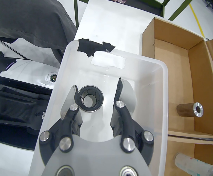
Give the 3D distance separating the white bin @ <112, 51> and the point at <163, 170>. (in inches)

8 inches.

Which is the more distant of the point at <112, 61> and the point at <55, 52>?

The point at <55, 52>.

I'm trying to tell which is farther from the camera, the point at <15, 106> or the point at <163, 10>.

The point at <163, 10>.

In terms of depth, which comes first from the camera: the white bin @ <112, 51> or the point at <175, 53>?

The white bin @ <112, 51>.

Does the gap between the lens and the point at <91, 67> exceed 4 inches?

Yes.

Less than 2 inches between the lens and the point at <163, 170>?

No.

